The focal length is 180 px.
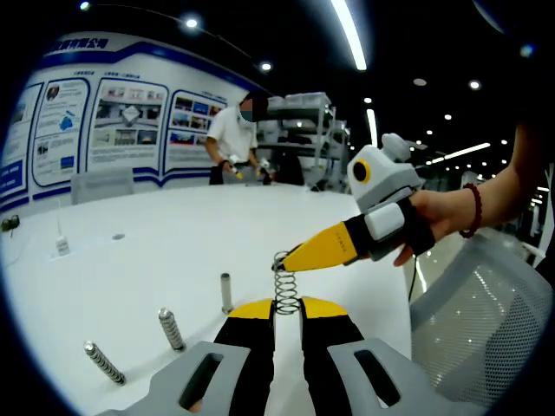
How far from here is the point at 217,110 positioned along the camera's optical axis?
2.33 metres

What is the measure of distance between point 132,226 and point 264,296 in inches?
17.34

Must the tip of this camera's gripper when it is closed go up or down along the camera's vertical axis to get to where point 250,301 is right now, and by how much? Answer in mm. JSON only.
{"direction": "down", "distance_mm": 67}

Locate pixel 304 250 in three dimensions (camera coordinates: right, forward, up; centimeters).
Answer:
(1.5, 12.3, -2.6)

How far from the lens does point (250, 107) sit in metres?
1.27

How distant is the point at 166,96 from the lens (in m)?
1.57

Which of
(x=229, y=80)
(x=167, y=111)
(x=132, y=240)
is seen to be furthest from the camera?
(x=229, y=80)

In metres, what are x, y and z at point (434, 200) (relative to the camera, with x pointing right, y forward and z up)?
(0.166, 0.150, 0.013)

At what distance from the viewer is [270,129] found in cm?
269.4

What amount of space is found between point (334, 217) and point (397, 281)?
0.48 m

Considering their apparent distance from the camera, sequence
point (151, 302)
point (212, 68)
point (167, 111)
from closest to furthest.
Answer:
point (151, 302) → point (167, 111) → point (212, 68)

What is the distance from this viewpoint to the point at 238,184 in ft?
4.94

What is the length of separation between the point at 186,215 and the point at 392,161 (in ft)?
1.96

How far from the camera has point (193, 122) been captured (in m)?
2.07

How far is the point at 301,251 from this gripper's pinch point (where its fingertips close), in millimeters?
34

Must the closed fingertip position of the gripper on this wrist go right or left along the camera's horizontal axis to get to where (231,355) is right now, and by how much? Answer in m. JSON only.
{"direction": "left", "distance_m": 0.022}

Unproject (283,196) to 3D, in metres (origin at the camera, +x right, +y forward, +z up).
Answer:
(0.005, 1.116, 0.100)

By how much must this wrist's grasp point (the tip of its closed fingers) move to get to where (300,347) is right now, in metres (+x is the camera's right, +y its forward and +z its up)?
(0.017, 0.048, -0.092)

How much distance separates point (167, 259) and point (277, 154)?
128.71 inches

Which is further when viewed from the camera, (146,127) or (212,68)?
(212,68)

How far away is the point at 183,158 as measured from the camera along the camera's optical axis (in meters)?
2.12

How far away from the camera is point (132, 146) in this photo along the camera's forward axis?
4.721ft

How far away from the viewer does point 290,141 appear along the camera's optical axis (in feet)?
7.89

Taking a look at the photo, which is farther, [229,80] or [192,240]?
[229,80]

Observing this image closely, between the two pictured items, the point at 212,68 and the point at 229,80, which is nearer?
the point at 212,68

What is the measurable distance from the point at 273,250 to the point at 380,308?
252mm

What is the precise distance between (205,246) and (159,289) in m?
0.17
